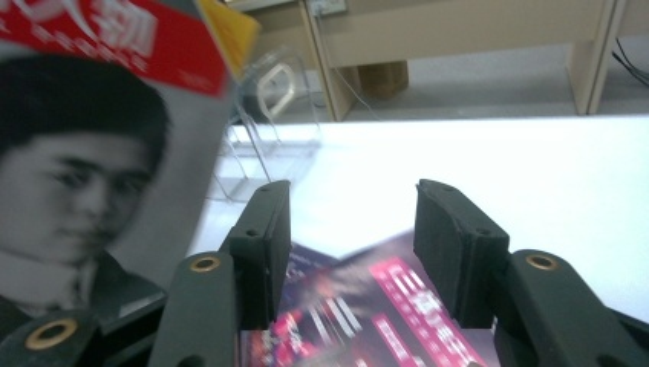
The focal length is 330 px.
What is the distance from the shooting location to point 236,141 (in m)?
0.56

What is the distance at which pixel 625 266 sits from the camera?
0.785ft

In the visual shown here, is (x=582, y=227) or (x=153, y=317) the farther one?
(x=582, y=227)

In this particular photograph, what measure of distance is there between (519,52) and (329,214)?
2286 mm

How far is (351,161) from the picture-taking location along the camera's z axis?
432 millimetres

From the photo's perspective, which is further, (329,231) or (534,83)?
(534,83)

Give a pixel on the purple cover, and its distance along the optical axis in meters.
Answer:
[368, 321], 0.220 meters

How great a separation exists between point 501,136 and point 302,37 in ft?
4.91

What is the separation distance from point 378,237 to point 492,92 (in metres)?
1.80

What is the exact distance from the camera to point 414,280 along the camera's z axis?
0.23m

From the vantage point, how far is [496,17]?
51.93 inches

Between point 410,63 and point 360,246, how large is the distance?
91.90 inches

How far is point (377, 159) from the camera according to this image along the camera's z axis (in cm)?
41.9

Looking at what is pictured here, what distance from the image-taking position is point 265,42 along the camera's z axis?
69.96 inches

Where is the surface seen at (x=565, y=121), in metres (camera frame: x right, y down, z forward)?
(0.283, -0.074, 0.387)

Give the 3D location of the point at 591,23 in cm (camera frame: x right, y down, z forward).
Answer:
(99.8, -60.1, 123.5)

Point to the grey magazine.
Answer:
(84, 176)

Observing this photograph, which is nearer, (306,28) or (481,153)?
(481,153)

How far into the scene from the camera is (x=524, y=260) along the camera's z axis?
2.62 inches
